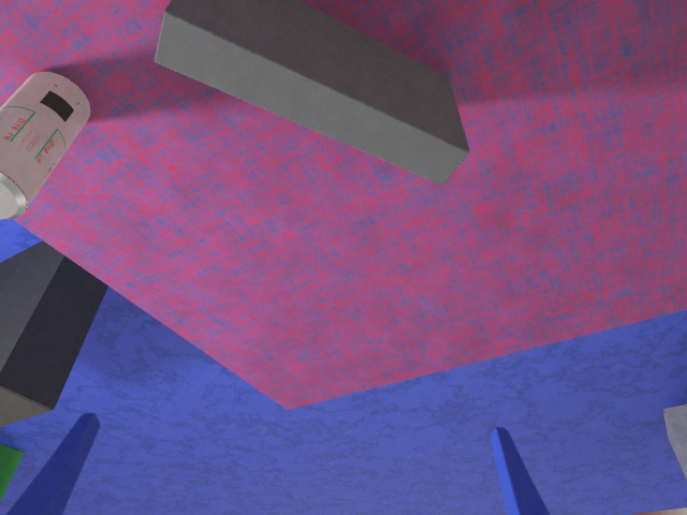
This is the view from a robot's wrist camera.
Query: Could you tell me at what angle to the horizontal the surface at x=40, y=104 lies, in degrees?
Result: 90°
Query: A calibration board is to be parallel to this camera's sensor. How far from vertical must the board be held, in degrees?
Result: 43°
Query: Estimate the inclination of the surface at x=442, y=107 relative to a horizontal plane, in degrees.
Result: 90°
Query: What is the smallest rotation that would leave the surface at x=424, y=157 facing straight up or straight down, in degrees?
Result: 0°
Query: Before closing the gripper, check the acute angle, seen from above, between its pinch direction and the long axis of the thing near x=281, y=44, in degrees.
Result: 24°
